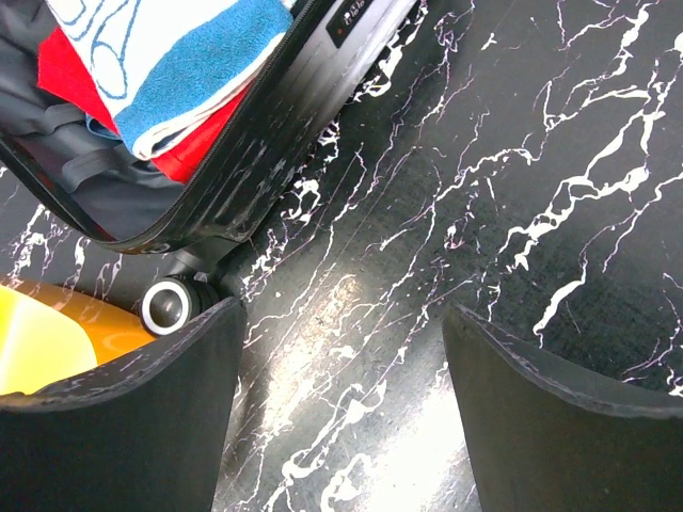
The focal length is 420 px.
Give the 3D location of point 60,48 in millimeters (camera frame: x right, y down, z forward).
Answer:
(-302, -224, 436)

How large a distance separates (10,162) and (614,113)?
0.491 meters

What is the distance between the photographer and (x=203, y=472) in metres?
0.107

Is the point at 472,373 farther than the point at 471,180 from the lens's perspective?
No

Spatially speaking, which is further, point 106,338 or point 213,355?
point 106,338

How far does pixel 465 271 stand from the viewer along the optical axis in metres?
0.326

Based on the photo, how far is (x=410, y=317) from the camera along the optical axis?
1.102ft

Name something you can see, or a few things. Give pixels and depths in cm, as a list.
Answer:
- marbled mat (513, 160): 32.6 cm

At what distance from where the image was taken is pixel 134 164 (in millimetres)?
409

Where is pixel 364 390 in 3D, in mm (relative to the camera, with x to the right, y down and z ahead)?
(15, 106, 340)

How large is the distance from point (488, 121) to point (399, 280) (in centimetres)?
14.8

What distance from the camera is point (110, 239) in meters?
0.314

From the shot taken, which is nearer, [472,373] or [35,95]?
[472,373]

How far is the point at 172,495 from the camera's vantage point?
0.088 meters

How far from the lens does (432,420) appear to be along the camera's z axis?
31.8 cm

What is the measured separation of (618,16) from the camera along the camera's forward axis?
0.315 metres

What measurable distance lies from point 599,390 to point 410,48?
1.209 feet

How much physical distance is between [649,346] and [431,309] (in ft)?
0.482
